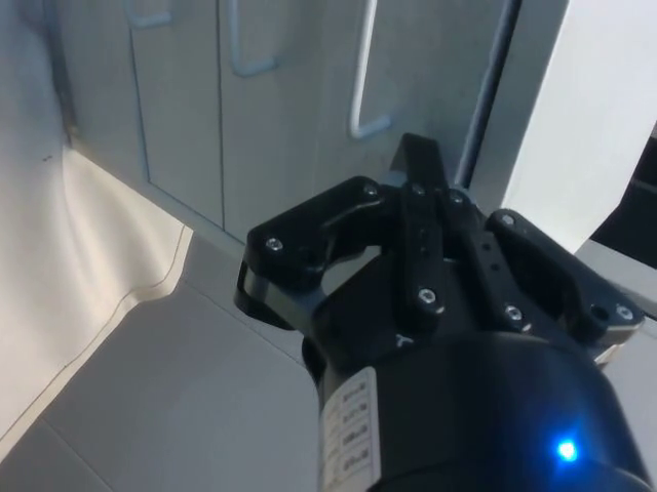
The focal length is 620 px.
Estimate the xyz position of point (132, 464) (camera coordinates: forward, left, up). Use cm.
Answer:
(123.5, 38.8, -40.9)

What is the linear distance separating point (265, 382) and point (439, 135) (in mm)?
1040

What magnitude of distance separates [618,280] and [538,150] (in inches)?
57.94

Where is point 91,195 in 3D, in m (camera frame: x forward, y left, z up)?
(0.514, 0.195, 0.051)

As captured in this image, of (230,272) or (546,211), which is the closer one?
(546,211)

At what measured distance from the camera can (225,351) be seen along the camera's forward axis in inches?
50.79

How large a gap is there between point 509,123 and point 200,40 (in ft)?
0.583

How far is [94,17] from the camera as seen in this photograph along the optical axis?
38.6cm

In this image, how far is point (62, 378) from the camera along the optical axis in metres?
0.596

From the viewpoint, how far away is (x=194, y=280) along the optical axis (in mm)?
1378

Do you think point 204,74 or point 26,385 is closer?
point 204,74

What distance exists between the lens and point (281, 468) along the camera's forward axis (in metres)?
1.171

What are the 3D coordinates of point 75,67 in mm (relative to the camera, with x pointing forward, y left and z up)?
(428, 173, 129)

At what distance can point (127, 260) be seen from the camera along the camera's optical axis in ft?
1.898

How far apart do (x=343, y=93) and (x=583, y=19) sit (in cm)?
10.5

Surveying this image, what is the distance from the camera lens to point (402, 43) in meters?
0.251

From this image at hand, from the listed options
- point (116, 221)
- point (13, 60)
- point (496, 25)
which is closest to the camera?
point (496, 25)

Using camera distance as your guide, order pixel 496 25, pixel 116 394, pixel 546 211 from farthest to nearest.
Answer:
pixel 116 394 → pixel 546 211 → pixel 496 25

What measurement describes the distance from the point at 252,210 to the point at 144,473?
39.75 inches

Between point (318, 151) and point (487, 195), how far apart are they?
94 mm

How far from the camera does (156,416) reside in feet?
4.163

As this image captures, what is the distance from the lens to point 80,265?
21.13 inches

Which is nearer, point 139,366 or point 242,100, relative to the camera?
point 242,100
